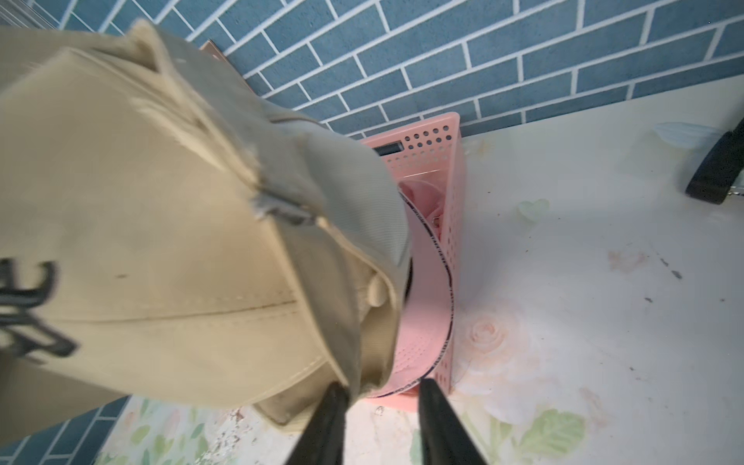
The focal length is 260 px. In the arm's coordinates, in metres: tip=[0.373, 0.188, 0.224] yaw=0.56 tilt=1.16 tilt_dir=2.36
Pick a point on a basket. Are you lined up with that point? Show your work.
Basket: at (427, 161)
Spot straight below the gripper: (483, 429)
Gap right in the image: about -0.005 m
Gap up in the image: about 0.343 m
Image right, in the arm's axes = (cos(yaw), sin(yaw)) = (cos(0.56), sin(0.56)) = (0.847, 0.531)
Image up, in the arm's axes = (-sin(yaw), cos(yaw)) = (-0.531, 0.847)
Move = gap right * image right + gap up * image up = -0.005 * (0.847, 0.531) + 0.343 * (-0.531, 0.847) = (-0.186, 0.288) m
Goal = tip + move = (0.373, 0.188) + (-0.186, 0.288) = (0.187, 0.476) m
Length of the move = sqrt((-0.186)^2 + 0.288^2) = 0.343 m
Lined up (within 0.02 m)? 0.343 >= 0.02, so no
